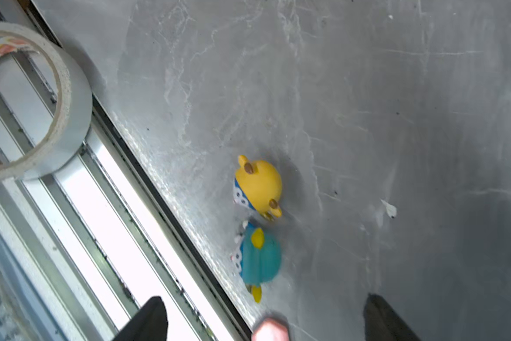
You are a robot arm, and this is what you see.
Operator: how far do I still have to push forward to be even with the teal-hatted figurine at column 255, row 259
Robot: Around 5.3cm to go.
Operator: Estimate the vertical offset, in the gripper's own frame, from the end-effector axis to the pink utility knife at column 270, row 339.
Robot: Move 10.1cm down.
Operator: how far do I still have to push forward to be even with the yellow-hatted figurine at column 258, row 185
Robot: Around 7.2cm to go.
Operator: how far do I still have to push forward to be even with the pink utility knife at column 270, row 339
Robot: Around 5.4cm to go.
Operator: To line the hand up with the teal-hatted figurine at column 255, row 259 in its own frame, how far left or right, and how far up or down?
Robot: Go 0.6cm to the left and 3.3cm down.
